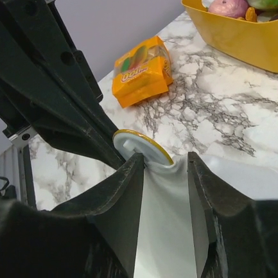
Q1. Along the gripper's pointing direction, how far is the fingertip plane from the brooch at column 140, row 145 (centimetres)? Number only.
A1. 0.5

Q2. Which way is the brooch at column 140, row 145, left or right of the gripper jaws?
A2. left

